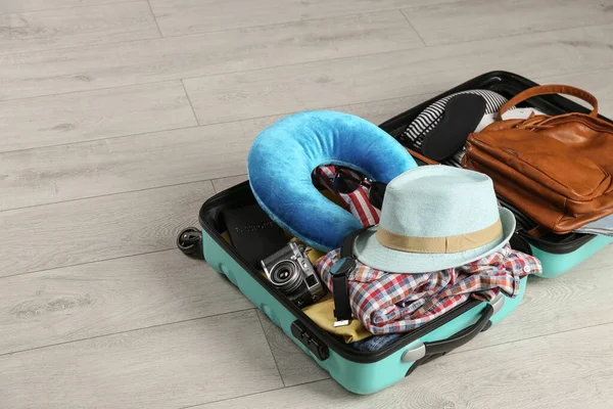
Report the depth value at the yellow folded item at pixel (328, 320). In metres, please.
around 2.217 metres
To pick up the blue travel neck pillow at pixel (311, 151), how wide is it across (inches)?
around 10.9 inches
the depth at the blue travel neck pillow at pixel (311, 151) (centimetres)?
around 246.7 centimetres
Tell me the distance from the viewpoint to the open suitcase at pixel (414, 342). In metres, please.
around 2.175 metres
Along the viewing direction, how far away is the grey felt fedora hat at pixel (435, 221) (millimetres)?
around 2178 millimetres
